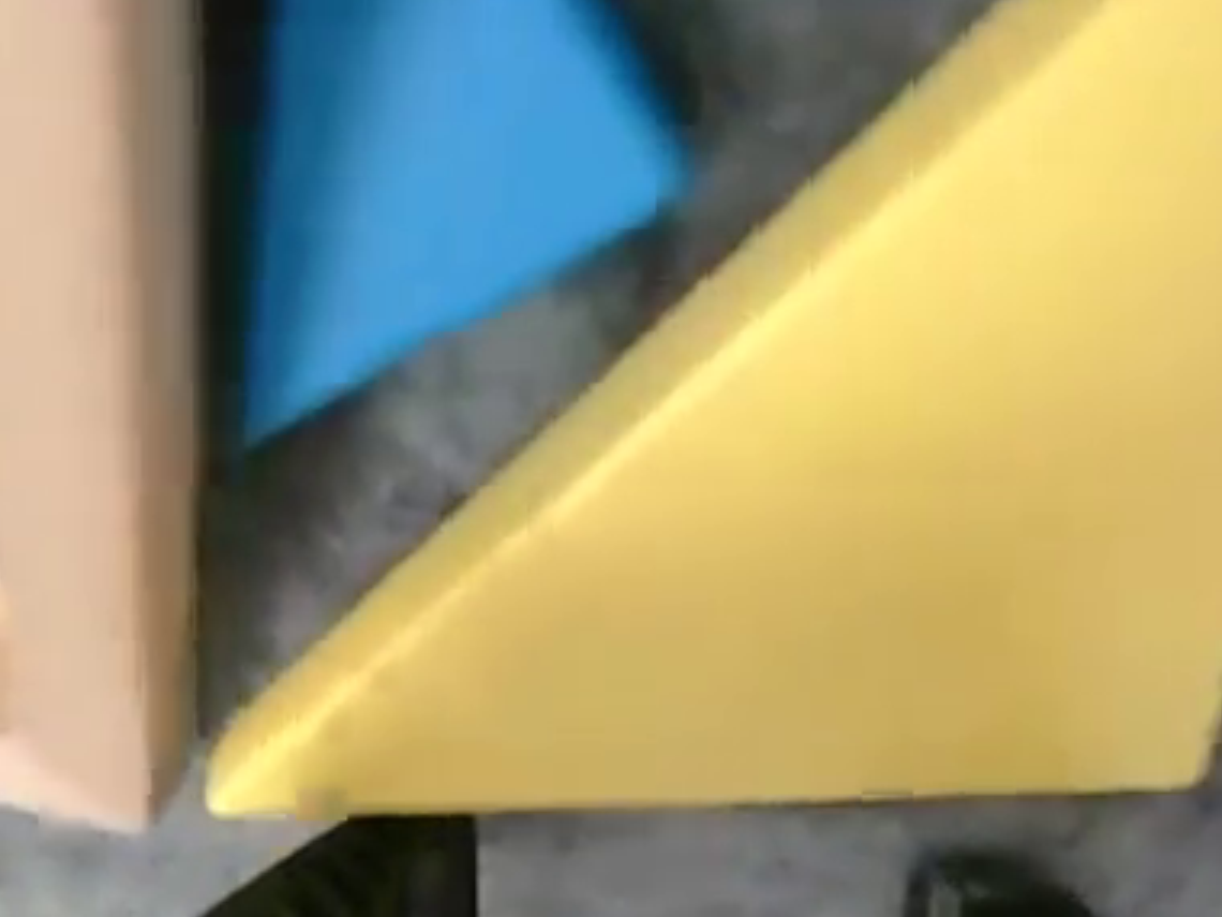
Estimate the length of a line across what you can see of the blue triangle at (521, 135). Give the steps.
Physical span ≈ 2.7 cm
Opposite edges: (258, 126), (673, 141)
Apparent span = sqrt((673 - 258)^2 + (141 - 126)^2) = 415 px
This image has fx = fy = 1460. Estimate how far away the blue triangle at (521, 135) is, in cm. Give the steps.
Depth = focal length * physical span / apparent span = 1460 * 2.7 / 415 = 9.5 cm
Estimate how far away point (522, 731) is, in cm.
11.0
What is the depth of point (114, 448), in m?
0.10
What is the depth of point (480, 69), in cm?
9.0
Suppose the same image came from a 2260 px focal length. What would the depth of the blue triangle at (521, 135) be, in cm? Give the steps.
Depth = focal length * physical span / apparent span = 2260 * 2.7 / 415 = 14.7 cm
